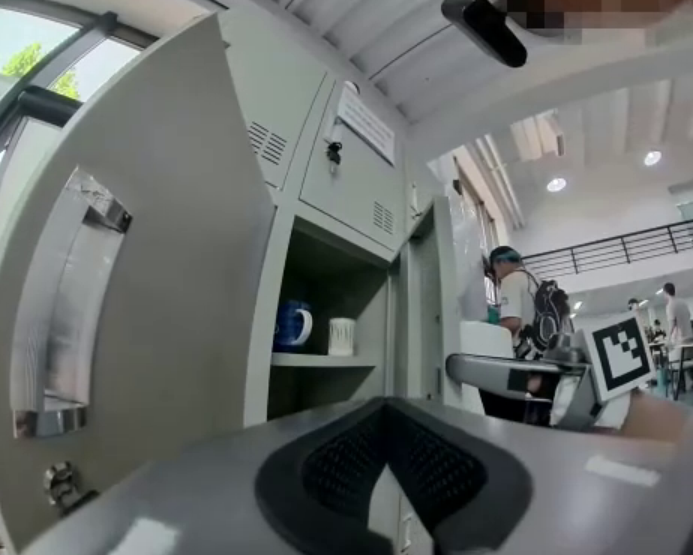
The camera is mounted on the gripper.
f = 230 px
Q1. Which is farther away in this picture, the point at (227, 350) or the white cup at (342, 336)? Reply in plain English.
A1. It's the white cup at (342, 336).

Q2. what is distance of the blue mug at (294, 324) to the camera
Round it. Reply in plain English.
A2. About 39 centimetres.

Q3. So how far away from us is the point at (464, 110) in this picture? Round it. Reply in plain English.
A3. About 127 centimetres.

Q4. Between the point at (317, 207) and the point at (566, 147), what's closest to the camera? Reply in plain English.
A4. The point at (317, 207) is nearer the lens.

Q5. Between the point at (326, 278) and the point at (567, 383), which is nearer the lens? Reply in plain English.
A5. That's the point at (567, 383).

